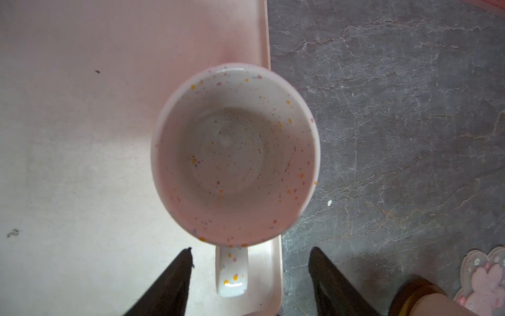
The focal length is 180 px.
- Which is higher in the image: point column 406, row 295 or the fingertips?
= The fingertips.
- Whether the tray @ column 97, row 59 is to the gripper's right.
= No.
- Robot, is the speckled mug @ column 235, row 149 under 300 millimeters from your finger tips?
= Yes.
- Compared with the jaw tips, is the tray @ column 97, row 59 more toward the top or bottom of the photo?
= Top.
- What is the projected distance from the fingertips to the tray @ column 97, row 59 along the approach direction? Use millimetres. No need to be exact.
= 113
